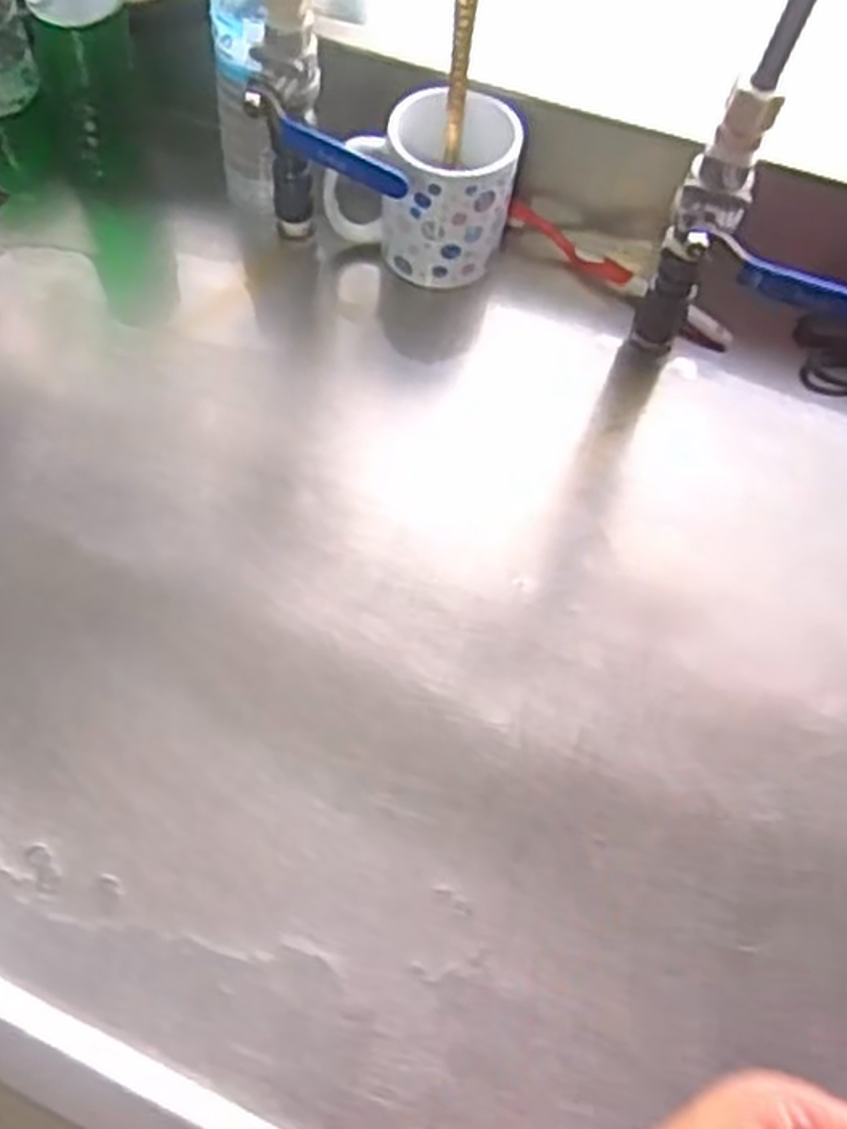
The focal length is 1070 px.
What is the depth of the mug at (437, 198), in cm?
70.2
